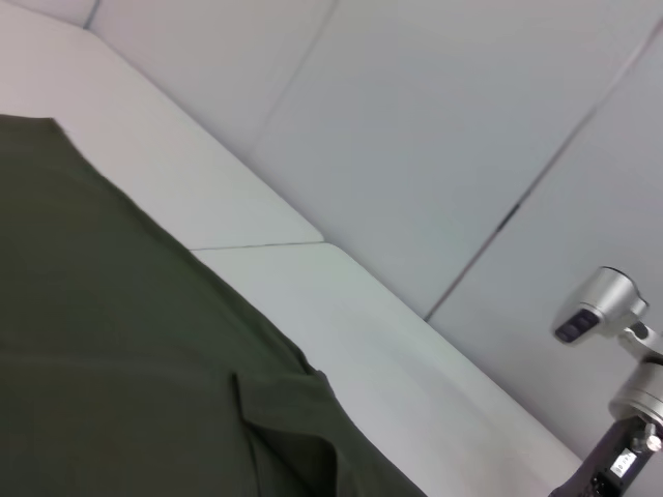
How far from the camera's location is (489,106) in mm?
819

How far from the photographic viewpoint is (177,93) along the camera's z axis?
3.400 feet

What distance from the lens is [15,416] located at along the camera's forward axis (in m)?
0.345

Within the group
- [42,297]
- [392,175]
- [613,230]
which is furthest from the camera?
[392,175]

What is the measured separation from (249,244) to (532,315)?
374 mm

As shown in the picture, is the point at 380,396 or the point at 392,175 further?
the point at 392,175

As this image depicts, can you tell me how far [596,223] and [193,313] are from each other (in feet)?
1.668

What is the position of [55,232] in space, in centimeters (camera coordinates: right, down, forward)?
(-21.9, -1.6, 51.7)

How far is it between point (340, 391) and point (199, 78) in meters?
0.637

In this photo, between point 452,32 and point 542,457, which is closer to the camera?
point 542,457

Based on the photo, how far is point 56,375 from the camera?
387 millimetres

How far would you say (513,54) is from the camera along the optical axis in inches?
31.57

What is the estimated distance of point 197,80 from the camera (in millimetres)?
1017

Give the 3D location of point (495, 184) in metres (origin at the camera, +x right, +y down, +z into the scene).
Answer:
(0.222, -0.087, 0.822)

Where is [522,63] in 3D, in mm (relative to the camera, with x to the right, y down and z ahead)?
(248, -236, 797)

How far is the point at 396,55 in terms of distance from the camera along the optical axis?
871 mm

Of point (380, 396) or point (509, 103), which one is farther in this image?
point (509, 103)

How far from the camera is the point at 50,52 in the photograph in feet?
2.894

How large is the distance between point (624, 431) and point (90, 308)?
432 mm

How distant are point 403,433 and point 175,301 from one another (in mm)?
237

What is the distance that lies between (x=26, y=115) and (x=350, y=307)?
41.2 cm

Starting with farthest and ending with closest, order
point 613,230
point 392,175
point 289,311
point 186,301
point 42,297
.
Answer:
point 392,175 > point 613,230 > point 289,311 > point 186,301 > point 42,297

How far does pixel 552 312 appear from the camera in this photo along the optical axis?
802 mm
